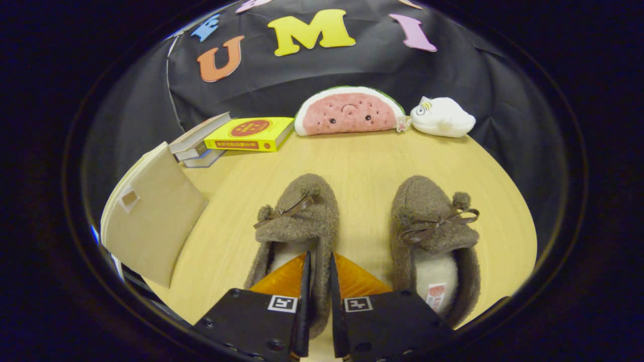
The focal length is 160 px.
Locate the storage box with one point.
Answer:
(151,221)

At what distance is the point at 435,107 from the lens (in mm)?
316

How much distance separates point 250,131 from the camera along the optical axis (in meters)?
0.410

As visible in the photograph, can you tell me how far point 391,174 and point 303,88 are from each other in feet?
1.956

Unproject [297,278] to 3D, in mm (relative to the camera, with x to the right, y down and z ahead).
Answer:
(-21, 78, 95)

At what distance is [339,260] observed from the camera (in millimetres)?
127

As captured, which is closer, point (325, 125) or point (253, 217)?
point (253, 217)

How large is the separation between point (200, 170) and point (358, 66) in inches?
28.74

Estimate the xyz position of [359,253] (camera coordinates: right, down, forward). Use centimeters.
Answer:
(3.7, 9.0, 16.5)

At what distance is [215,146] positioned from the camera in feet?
1.301

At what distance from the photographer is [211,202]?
0.258 m

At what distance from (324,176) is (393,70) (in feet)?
2.102

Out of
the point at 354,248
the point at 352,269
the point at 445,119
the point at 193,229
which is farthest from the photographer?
the point at 445,119

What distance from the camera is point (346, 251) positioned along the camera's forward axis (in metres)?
0.168

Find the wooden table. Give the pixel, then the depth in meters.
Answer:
(362, 166), 0.297 meters

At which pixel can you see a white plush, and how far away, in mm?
(443, 118), 310 mm

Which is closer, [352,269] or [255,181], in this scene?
[352,269]

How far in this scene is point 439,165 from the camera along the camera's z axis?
27.6 cm

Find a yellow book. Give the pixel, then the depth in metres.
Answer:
(251, 134), 0.394 metres

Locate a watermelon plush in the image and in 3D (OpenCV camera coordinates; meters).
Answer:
[349, 111], at (0.058, -0.206, 0.366)

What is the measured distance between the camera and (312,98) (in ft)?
1.252

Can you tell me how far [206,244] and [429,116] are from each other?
582mm
